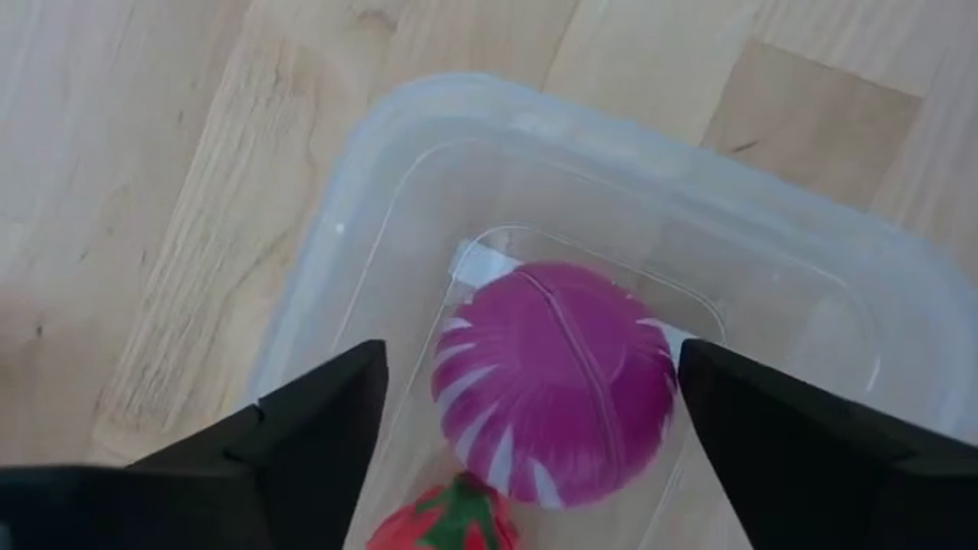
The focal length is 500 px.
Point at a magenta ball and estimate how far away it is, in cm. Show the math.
Pixel: (555, 376)
Edge pixels: (470, 301), (639, 470)
Span in the image = sqrt((639 - 470)^2 + (470 - 301)^2) = 239 px
Physical span ≈ 4.7 cm
Depth = focal length * physical span / span in the image = 500 * 4.7 / 239 = 9.8 cm
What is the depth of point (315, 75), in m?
0.146
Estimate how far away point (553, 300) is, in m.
0.098
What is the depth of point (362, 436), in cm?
9.1
